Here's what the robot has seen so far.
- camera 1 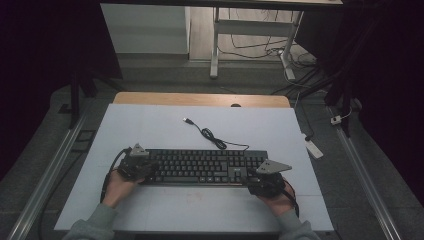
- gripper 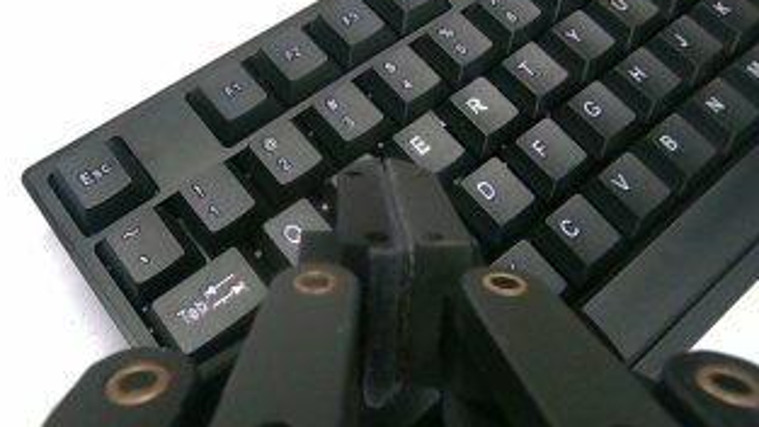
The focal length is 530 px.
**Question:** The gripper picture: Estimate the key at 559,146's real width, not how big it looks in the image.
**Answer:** 0.6 in.

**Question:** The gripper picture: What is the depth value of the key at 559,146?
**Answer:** 5.0 in.

